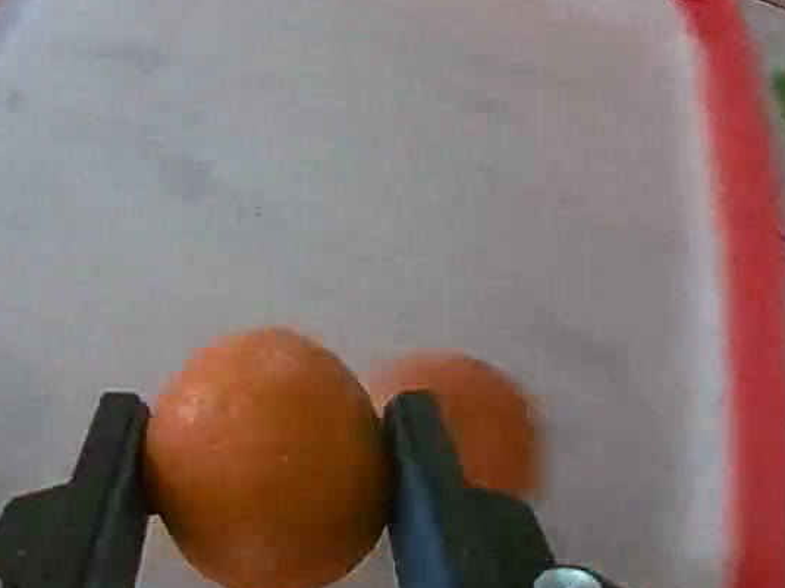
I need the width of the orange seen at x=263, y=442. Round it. That'd be about 3 centimeters.
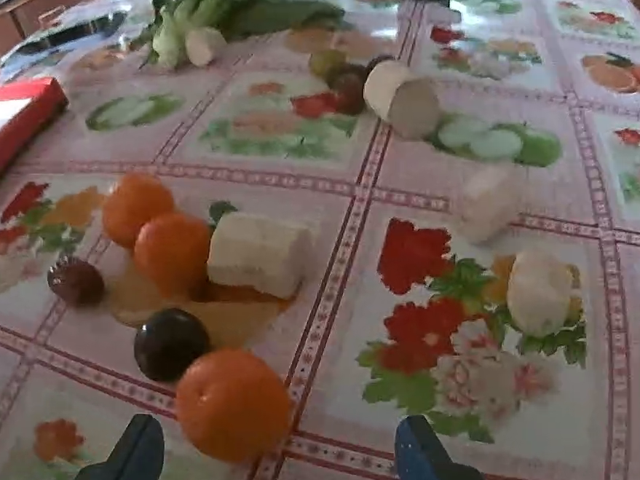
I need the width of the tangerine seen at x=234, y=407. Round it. That'd be about 3 centimeters.
